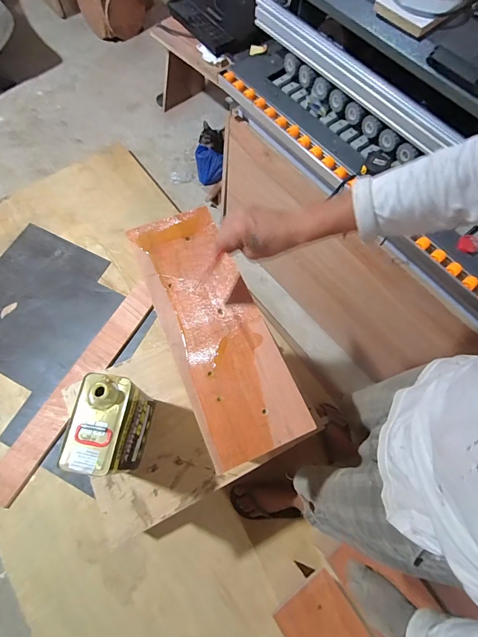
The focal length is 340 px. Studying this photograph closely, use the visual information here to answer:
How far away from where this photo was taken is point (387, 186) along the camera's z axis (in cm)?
40.7

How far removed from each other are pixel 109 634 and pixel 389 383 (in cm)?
113.6

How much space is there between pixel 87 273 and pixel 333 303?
41.39 inches

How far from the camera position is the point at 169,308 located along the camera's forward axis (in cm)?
59.6

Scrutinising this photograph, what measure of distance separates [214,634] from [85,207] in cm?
173.3

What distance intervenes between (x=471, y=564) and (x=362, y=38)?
3.336 feet

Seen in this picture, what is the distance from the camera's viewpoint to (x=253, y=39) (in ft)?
3.38

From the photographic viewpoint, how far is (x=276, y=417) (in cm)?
53.4

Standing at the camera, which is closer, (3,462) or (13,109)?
(3,462)

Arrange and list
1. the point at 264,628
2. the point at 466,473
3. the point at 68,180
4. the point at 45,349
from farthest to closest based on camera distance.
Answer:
1. the point at 68,180
2. the point at 45,349
3. the point at 264,628
4. the point at 466,473

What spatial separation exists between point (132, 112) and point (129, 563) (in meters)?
2.17

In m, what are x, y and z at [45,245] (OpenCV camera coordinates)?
(-0.872, -0.331, 1.530)

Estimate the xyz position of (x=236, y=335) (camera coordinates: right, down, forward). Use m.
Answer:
(-0.004, 0.029, 0.581)

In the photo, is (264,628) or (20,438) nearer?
(264,628)

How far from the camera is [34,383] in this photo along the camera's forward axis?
1297mm

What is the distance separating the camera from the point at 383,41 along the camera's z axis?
30.35 inches

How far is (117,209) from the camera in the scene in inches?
63.83

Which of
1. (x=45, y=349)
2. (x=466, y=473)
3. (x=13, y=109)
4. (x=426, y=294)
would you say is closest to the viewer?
(x=466, y=473)

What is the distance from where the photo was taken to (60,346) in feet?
4.49

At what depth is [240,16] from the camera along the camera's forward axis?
1.04 meters

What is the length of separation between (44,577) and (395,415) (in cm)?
120.3

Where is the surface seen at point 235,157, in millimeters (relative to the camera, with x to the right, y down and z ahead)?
(-12, -590, 1241)

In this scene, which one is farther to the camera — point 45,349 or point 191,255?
point 45,349
